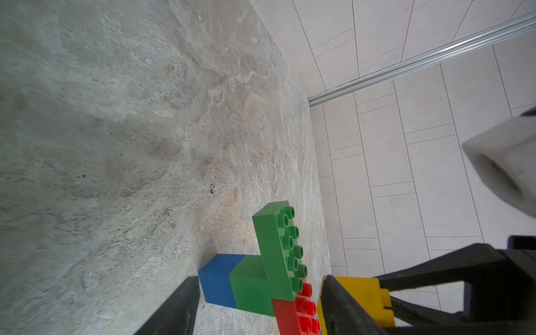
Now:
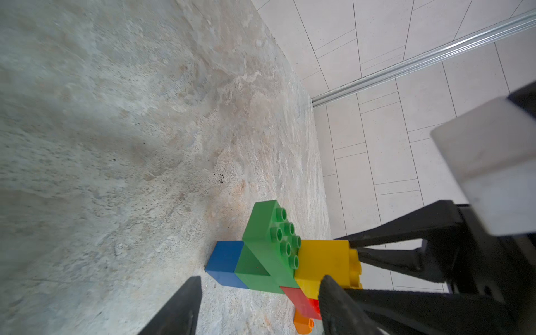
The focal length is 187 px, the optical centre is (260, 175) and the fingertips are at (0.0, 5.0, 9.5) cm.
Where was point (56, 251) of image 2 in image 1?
[5, 292]
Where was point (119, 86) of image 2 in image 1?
[91, 91]
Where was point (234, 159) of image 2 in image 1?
[225, 166]
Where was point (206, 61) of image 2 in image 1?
[195, 60]
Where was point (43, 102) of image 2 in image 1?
out of view
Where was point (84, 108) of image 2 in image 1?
[45, 117]
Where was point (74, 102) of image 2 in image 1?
[31, 111]
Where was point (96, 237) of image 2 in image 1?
[59, 269]
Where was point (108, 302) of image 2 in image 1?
out of view
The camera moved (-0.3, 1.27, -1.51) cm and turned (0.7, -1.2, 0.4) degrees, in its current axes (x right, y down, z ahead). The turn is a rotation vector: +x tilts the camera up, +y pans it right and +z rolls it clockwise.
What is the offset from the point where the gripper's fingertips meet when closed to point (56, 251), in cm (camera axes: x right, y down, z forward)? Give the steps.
In image 1: (5, 292)
Lens distortion: small
With the camera's turn undone = (5, 292) rotated by (-0.7, 1.2, -0.4) degrees = (15, 294)
Disparity in y = 294 - 251 = 43 px
Pixels from centre = 294 - 175 = 119 px
Depth = (focal length * move down - pixels from centre * move ahead) / disparity = (187 * 1.27 - 119 * (-1.51)) / 43 = (237.49 - (-179.69)) / 43 = 417.18 / 43 = 9.7 cm
Right of the camera ≈ -10.6 cm
Down from the camera ≈ 3.7 cm
From the fingertips = (right, down, depth) - fingertips = (-10.6, 3.7, 9.7) - (0.0, 5.0, 9.5) = (-10.6, -1.3, 0.2) cm
Is that point where the fingertips would close? no
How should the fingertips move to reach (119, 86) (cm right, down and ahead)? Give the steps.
In image 1: (91, 91)
Lens distortion: small
With the camera's turn undone = (91, 91) rotated by (-0.7, 1.2, -0.4) degrees = (98, 96)
Disparity in x = 98 - 119 = -21 px
Pixels from centre = 98 - 260 = -162 px
Depth = (focal length * move right - pixels from centre * move ahead) / disparity = (187 * (-0.3) - (-162) * (-1.51)) / (-21) = (-56.1 - 244.62) / (-21) = -300.72 / (-21) = 14.3 cm
Right of the camera ≈ -10.7 cm
Down from the camera ≈ -6.4 cm
From the fingertips = (right, down, depth) - fingertips = (-10.7, -6.4, 14.3) - (0.0, 5.0, 9.5) = (-10.7, -11.4, 4.8) cm
Is that point where the fingertips would close? no
